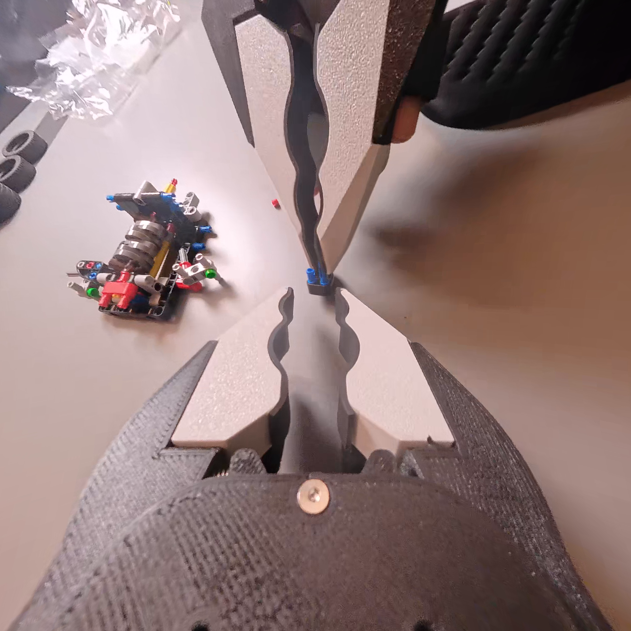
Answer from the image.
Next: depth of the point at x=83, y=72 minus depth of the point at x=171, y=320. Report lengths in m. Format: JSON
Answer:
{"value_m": 0.143}
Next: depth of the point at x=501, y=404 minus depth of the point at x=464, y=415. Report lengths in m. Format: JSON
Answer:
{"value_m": 0.059}
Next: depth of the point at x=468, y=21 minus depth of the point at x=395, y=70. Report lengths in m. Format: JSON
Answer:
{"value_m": 0.124}
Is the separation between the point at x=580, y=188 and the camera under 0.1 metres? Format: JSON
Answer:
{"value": false}
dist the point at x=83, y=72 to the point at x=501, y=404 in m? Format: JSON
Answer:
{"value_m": 0.551}
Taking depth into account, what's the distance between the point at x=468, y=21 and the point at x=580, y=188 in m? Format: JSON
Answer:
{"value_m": 0.168}
